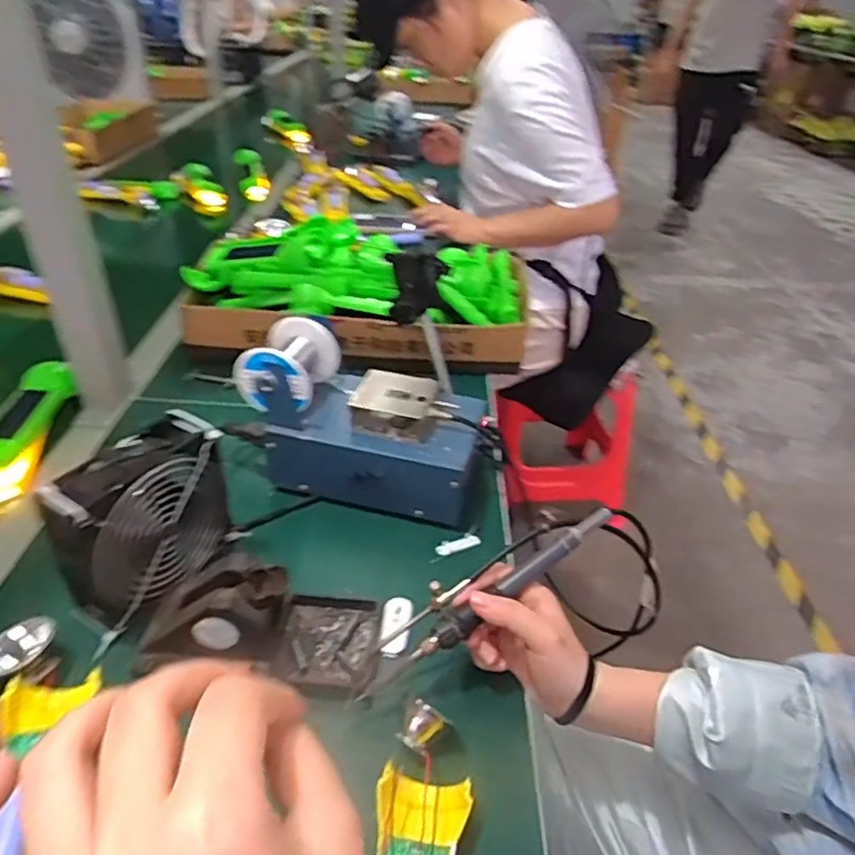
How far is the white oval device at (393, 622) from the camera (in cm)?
48.2
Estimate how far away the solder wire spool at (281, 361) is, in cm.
56.8
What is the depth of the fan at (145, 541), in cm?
46.7
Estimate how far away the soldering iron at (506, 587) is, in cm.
43.6
